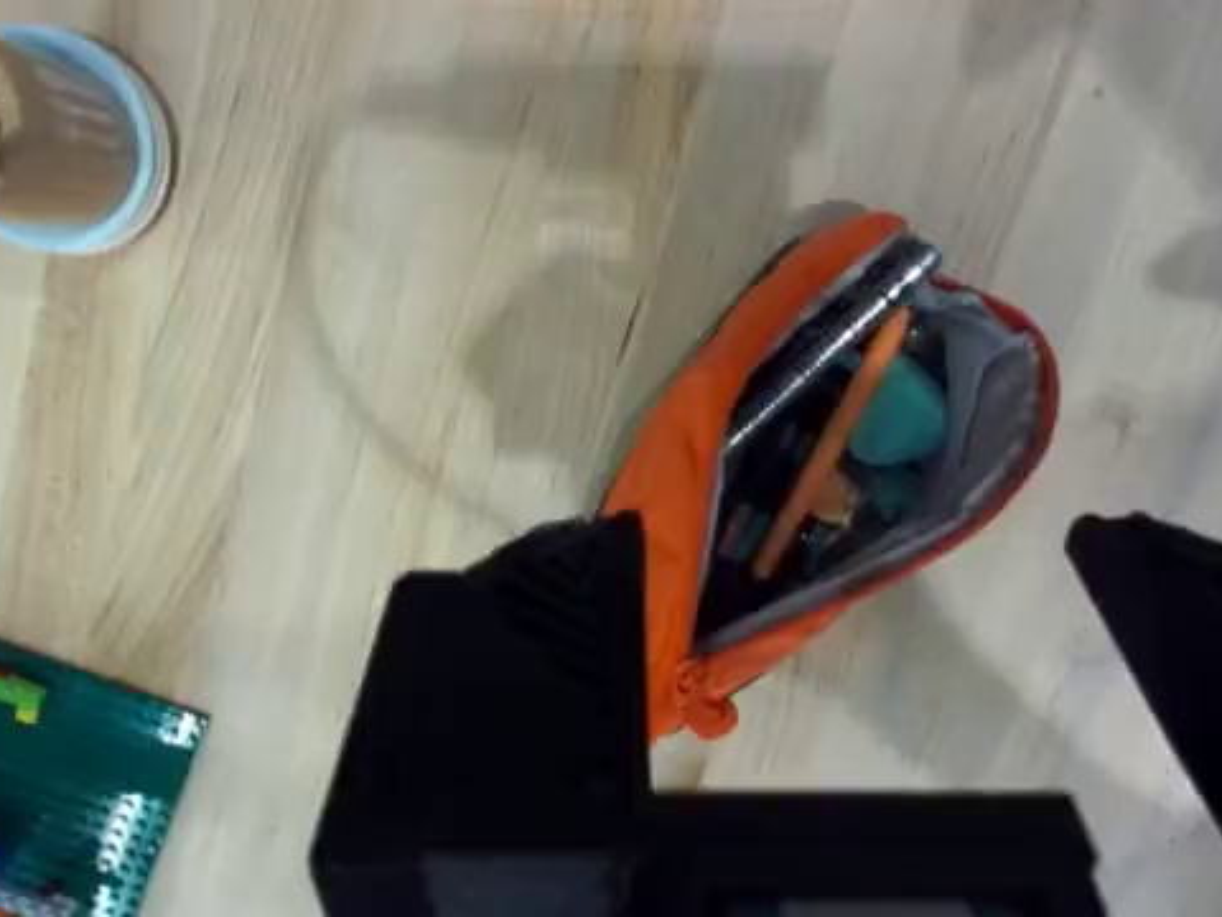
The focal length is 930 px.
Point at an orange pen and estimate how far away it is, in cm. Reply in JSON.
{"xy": [823, 459], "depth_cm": 34.3}
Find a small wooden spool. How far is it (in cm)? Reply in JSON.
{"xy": [8, 141], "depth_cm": 28.6}
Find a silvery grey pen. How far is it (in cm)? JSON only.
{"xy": [823, 345], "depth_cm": 33.0}
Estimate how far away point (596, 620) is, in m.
0.134
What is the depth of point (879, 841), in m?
0.092
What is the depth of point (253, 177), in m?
0.363
